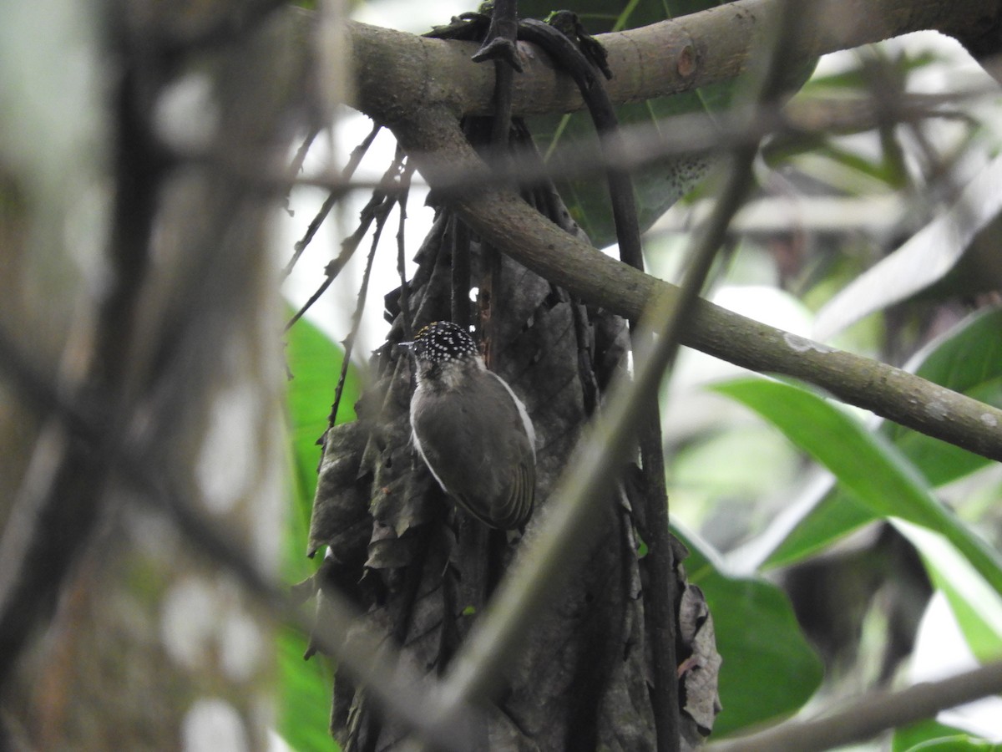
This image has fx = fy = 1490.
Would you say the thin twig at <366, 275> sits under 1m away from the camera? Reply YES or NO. YES
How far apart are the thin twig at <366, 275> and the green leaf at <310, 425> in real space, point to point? Somewhere around 0.234m.
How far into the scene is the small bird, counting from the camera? Somewhere near 0.640m.
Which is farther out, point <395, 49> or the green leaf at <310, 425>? The green leaf at <310, 425> is deeper.
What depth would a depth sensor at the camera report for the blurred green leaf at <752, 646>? The depth is 0.642m.
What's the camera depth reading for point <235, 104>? About 0.328m.
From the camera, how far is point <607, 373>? The depth is 0.524m.
